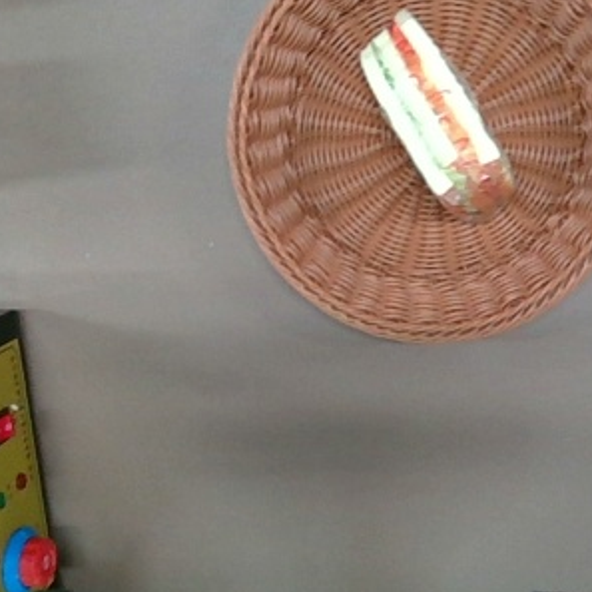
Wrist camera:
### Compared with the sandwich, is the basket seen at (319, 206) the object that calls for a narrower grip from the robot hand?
no

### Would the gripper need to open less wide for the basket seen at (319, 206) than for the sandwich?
no

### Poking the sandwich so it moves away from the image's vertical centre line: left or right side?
left

